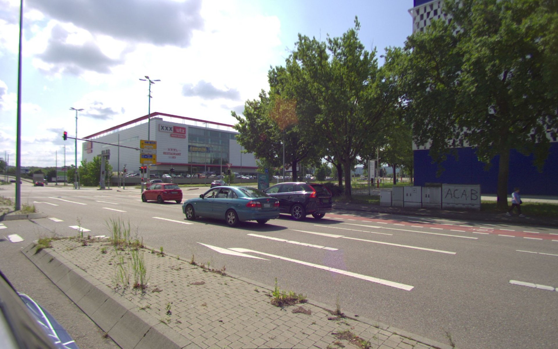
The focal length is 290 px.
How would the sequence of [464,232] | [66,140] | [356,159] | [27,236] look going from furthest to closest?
[66,140], [356,159], [464,232], [27,236]

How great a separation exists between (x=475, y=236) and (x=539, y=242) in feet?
5.03

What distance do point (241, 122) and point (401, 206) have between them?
20.1 m

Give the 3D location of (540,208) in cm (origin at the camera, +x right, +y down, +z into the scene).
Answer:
(1620, 209, 1769)

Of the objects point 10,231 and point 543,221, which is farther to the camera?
point 543,221

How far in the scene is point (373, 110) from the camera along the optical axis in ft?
77.7

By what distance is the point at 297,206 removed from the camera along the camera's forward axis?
1250 centimetres

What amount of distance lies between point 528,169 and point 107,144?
1688 inches

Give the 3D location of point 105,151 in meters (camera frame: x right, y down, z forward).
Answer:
(-30.01, -3.75, 51.43)

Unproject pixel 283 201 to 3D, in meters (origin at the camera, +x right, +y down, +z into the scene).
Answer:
(0.30, 0.93, 10.03)

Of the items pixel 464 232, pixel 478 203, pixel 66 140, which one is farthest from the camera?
pixel 66 140

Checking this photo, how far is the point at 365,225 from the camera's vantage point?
11.6 metres

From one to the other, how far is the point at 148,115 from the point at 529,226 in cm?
3816

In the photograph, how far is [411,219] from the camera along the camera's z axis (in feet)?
47.3

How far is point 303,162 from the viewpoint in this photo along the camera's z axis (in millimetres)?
40352

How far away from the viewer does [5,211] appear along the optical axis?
12.0 m

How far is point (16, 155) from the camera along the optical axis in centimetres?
1265

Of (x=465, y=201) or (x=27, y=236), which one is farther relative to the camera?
(x=465, y=201)

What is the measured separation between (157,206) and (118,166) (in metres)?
51.9

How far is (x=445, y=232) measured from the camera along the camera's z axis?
410 inches

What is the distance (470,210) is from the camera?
17.6 meters

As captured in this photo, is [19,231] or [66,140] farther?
[66,140]

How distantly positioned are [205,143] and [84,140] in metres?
26.9
